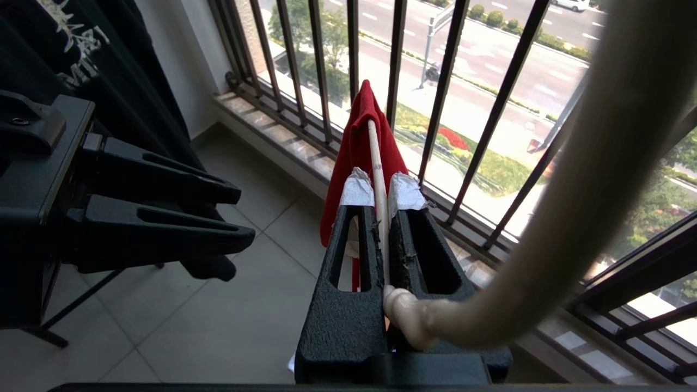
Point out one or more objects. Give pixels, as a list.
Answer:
- thin cream hanger (374,158)
- black garment (82,37)
- hook (571,179)

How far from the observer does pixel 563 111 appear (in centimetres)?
64.5

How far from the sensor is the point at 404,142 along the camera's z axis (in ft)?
3.494
